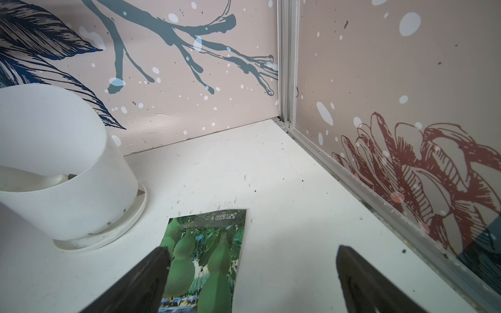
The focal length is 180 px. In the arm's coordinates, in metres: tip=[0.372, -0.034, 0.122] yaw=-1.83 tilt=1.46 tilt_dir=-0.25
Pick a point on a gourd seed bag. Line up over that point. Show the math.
Gourd seed bag: pixel (206, 265)
Going straight down, the gripper lands: below the image
Gap right in the image ≈ -0.060 m
Gap up in the image ≈ 0.054 m
Image right, in the arm's axes = (cos(yaw), sin(yaw)) = (cos(-1.83), sin(-1.83)) = (-0.256, -0.967)
Image up, in the arm's axes = (-sin(yaw), cos(yaw)) = (0.967, -0.256)
Move = gap right * image right + gap up * image up = -0.060 * (-0.256, -0.967) + 0.054 * (0.967, -0.256) = (0.068, 0.044) m
Goal = tip + move = (0.372, -0.034) + (0.068, 0.044) = (0.440, 0.010) m
Length of the move = sqrt(0.068^2 + 0.044^2) = 0.081 m
Lined up before the move (within 0.02 m)? 0.081 >= 0.02, so no
